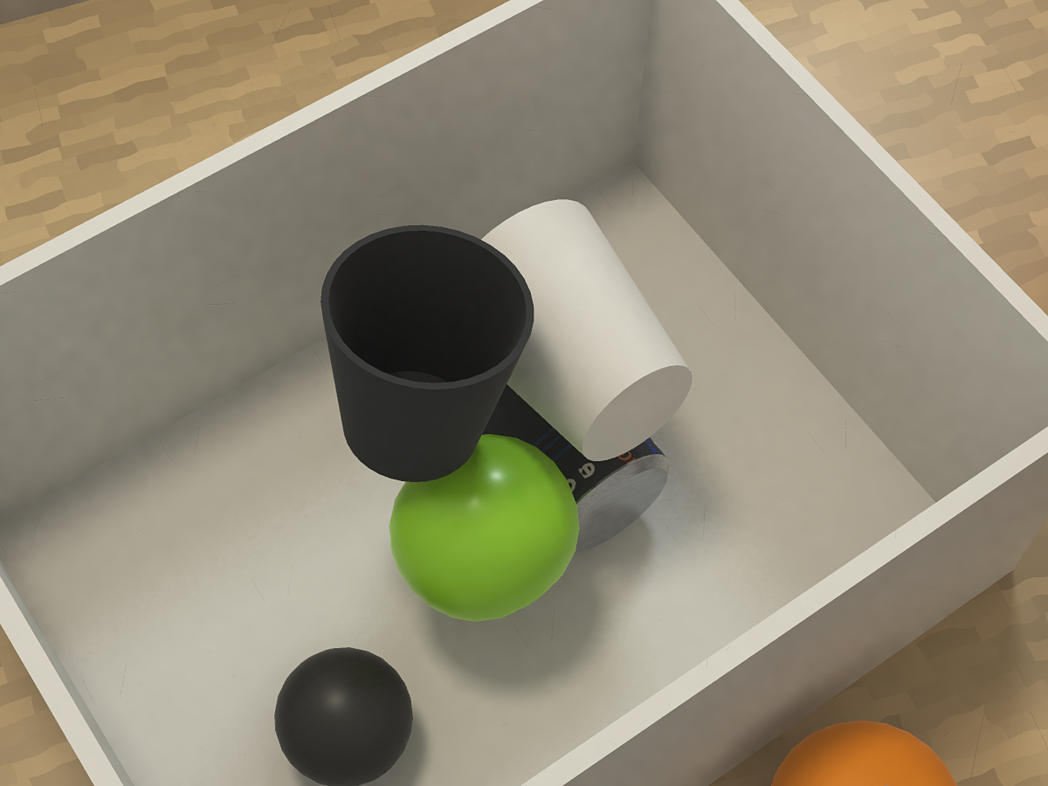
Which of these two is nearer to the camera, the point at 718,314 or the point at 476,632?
the point at 476,632

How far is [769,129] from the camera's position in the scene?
77.5 centimetres

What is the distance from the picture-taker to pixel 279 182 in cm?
74.1

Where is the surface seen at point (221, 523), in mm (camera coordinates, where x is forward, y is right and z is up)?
(814, -144, -62)

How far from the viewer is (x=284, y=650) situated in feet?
2.572

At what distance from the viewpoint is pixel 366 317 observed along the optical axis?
0.697 meters

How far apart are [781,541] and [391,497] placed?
0.187 meters

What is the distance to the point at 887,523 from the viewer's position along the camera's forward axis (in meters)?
0.818

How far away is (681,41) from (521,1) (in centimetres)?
9.0

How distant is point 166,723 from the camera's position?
767 millimetres

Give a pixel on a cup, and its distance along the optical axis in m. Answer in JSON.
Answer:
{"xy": [589, 334], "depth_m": 0.703}

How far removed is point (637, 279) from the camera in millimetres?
884

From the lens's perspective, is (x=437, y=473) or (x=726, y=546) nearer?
(x=437, y=473)

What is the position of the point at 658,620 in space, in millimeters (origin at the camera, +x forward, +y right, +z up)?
(793, 63, -106)

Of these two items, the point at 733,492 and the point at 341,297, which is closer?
the point at 341,297

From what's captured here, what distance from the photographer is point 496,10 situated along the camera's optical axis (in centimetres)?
75.2

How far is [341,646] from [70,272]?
21.3cm

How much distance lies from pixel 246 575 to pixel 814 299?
0.986 ft
